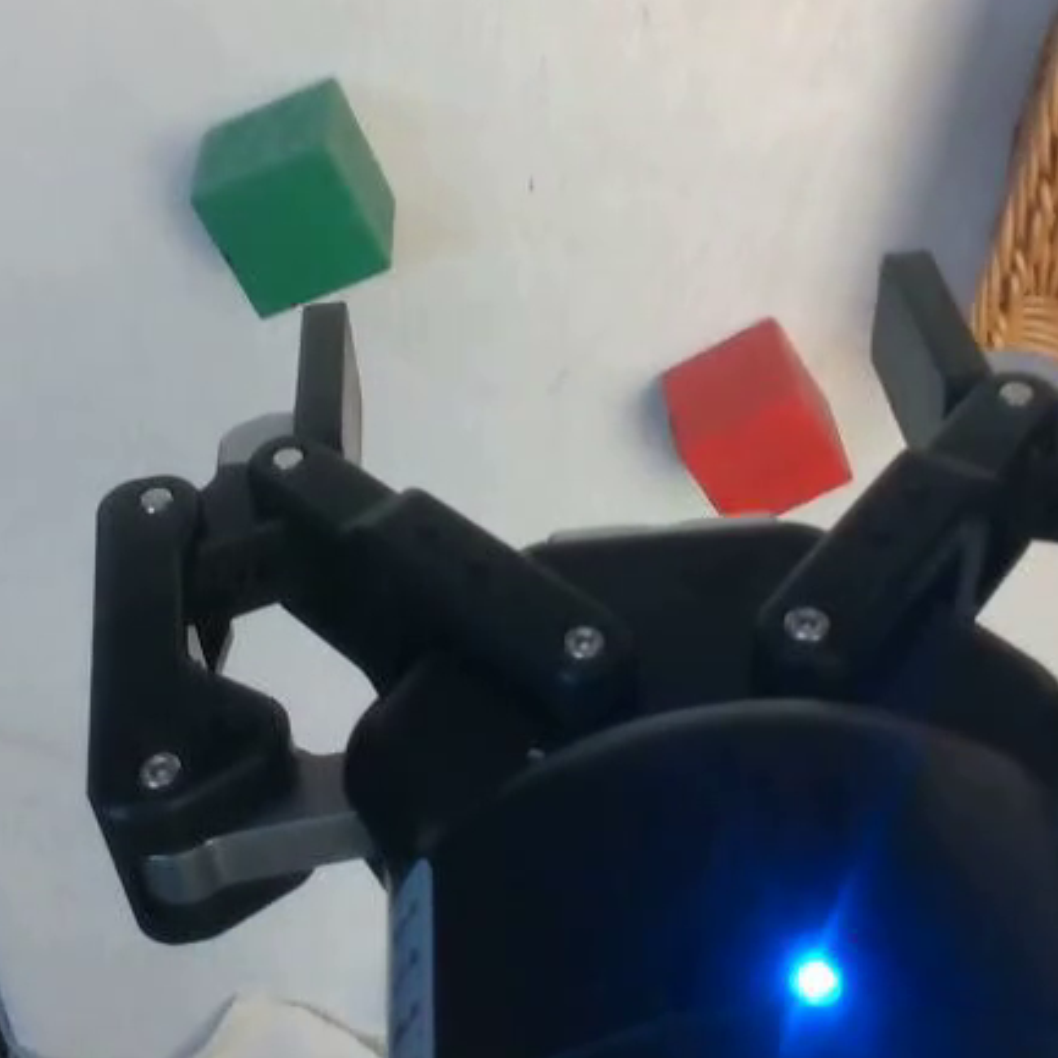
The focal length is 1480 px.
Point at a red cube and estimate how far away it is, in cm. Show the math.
Pixel: (756, 416)
Endpoints: (681, 463), (821, 393)
Span in the image = √((821 - 681)² + (463 - 393)²) = 157 px
Actual span ≈ 5.8 cm
Distance = focal length × actual span / span in the image = 1480 × 5.8 / 157 = 54.7 cm
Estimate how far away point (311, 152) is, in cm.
46.7
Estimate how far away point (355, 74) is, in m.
0.502
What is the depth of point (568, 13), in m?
0.487
